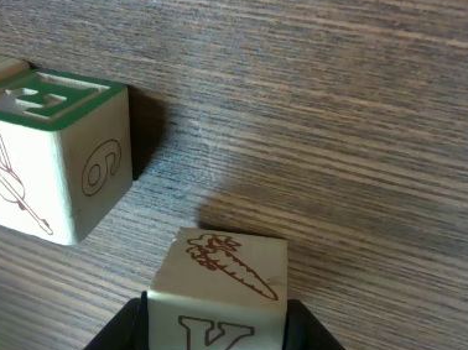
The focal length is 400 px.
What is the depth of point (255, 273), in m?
0.09
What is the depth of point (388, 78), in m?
0.08
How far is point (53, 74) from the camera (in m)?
0.10
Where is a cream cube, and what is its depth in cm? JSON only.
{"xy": [218, 285], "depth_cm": 8.9}
